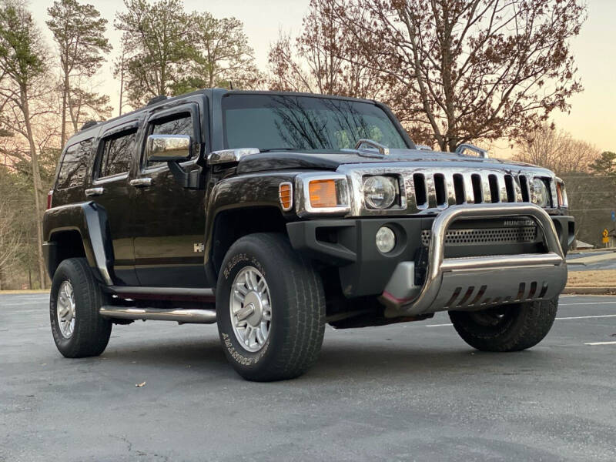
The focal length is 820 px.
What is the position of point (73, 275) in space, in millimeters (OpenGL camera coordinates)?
(-2156, -407, -7570)

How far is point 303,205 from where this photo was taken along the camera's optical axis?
16.4 feet

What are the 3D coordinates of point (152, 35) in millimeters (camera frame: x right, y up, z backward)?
(-8119, 10164, -42875)

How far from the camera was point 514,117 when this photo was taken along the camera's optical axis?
57.4ft

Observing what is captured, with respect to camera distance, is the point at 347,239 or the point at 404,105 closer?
the point at 347,239

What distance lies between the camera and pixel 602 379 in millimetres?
5211

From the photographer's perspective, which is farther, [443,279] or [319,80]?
[319,80]

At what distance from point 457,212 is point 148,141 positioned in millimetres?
2915

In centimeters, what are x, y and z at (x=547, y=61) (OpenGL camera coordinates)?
(503, 356, -1727)

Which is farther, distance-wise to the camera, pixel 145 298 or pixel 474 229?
pixel 145 298

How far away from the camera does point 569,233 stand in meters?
6.09

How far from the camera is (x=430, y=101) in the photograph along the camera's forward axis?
58.2ft

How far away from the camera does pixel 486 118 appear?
17.5 metres

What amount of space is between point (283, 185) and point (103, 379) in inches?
86.0

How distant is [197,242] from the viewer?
6.25 metres

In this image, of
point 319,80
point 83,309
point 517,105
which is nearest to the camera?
point 83,309

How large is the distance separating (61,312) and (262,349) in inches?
130

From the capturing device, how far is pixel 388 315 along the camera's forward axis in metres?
5.34

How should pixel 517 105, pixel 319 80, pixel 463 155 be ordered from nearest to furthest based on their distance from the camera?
pixel 463 155 → pixel 517 105 → pixel 319 80

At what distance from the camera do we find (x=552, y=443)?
11.7 feet

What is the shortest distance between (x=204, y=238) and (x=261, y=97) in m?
1.37

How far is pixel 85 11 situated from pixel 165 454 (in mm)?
45874

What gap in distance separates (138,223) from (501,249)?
122 inches
